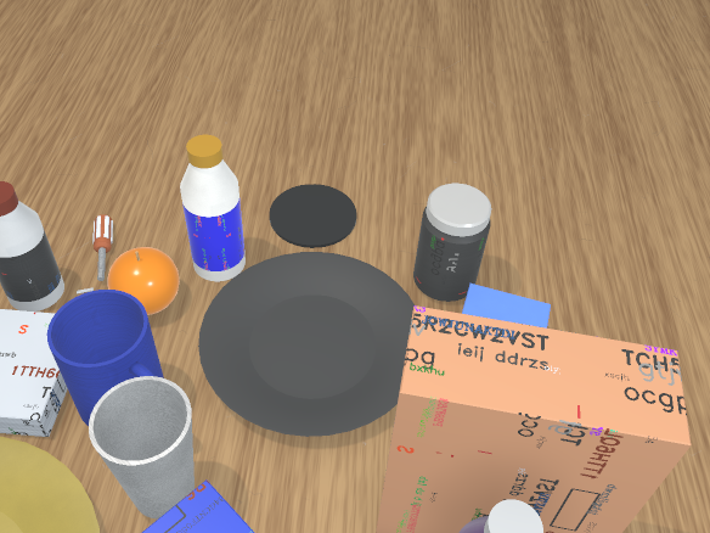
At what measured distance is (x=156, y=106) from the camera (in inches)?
35.70

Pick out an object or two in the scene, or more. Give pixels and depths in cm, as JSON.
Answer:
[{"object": "jar", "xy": [451, 241], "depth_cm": 65.3}, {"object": "cup", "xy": [142, 435], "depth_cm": 56.1}, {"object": "bottle", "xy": [212, 211], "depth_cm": 65.4}, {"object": "mug", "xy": [101, 340], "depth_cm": 62.6}]

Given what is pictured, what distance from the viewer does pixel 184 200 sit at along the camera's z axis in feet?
2.157

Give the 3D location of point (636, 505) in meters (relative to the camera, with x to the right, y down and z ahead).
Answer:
(0.169, 0.143, 0.443)

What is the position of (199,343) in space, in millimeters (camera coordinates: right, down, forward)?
(-137, 68, 653)

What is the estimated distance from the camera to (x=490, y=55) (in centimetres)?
101.9

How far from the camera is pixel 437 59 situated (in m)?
1.007

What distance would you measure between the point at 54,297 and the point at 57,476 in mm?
189

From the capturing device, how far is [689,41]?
1069 mm

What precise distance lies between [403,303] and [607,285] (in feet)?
0.713

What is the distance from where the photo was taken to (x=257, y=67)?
97.3cm

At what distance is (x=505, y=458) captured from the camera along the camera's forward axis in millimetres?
430

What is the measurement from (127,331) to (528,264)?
1.313 ft

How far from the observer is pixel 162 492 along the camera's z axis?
52.6 cm

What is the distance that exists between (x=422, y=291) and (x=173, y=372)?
0.246 meters
